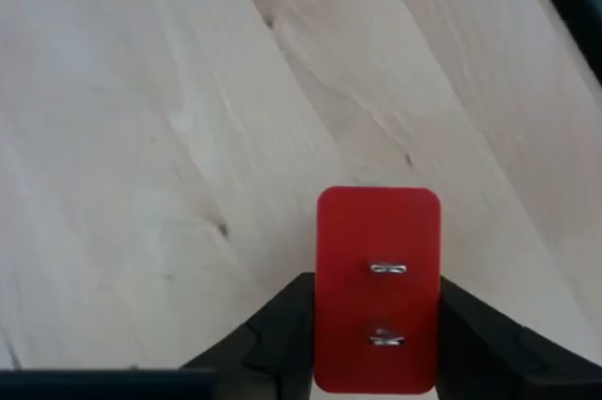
The red block, length end to end, in cm? Digits only.
4.5

The red block width, in cm? Digits only.
2.7

